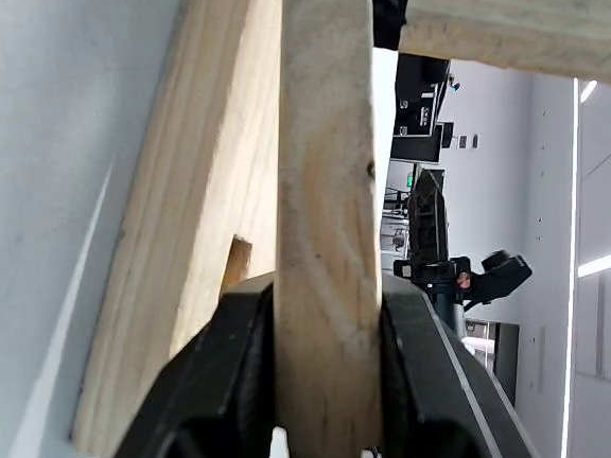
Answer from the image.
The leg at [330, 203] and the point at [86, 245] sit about 7.3 cm from each other.
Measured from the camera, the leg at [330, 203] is 6.6 cm away.
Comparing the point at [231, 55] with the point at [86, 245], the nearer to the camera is the point at [86, 245].
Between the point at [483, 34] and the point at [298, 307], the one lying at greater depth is the point at [483, 34].
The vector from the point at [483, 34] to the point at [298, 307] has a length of 10.7 cm.
